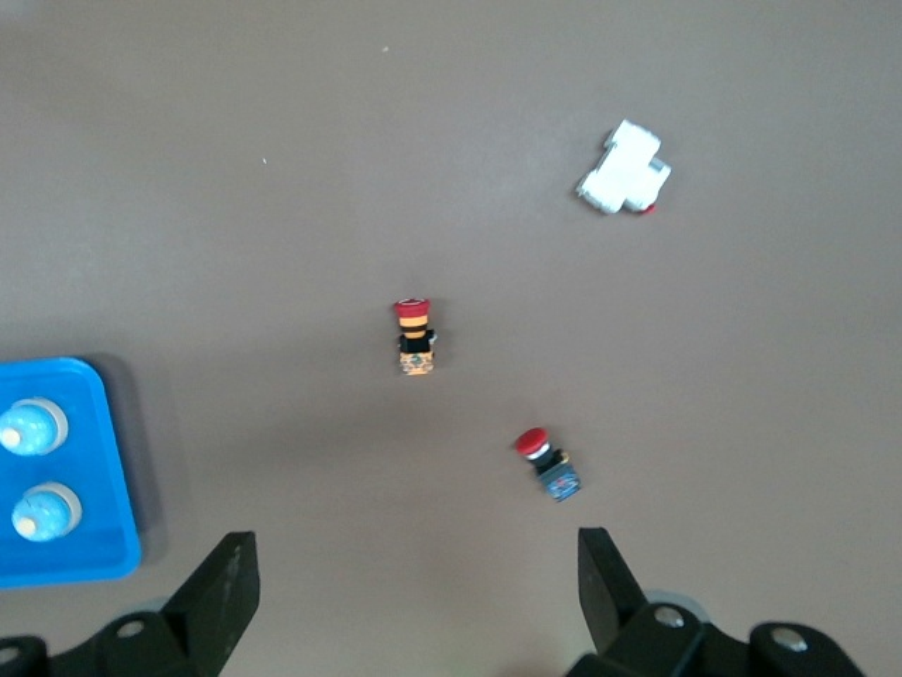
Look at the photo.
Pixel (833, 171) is 0.000 m above the table.
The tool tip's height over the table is 0.437 m.
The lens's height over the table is 0.586 m.
